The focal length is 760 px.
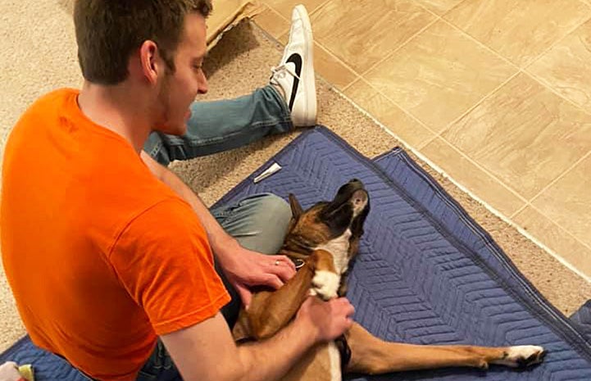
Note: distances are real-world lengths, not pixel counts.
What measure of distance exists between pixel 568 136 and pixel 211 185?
0.97m

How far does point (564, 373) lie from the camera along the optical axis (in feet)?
5.34

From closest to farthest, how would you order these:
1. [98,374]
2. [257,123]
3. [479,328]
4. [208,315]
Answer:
1. [208,315]
2. [98,374]
3. [479,328]
4. [257,123]

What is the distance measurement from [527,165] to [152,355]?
3.71 ft

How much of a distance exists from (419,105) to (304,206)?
1.60 ft

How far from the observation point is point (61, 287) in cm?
111

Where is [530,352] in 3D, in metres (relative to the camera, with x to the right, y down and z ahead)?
(0.50, 0.34, 1.62)

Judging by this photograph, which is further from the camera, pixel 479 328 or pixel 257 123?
pixel 257 123

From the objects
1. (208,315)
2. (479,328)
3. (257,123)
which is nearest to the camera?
(208,315)

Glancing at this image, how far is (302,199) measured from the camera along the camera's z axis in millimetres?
1959

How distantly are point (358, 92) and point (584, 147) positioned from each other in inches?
25.1

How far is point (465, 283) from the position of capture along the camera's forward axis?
70.2 inches

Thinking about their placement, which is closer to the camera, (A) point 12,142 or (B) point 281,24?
(A) point 12,142

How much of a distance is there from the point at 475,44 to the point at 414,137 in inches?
15.5

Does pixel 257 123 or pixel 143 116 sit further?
pixel 257 123

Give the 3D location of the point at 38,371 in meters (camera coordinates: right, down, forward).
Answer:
(-0.59, 0.41, 1.74)

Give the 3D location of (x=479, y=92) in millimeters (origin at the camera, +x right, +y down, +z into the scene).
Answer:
(522, -278, 2162)

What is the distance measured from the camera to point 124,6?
3.41 feet

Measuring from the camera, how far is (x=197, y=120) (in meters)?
1.95

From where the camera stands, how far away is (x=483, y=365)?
1.62 meters

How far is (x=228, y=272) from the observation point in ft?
5.09

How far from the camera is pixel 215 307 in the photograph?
1091 millimetres

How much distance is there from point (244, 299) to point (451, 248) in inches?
22.3
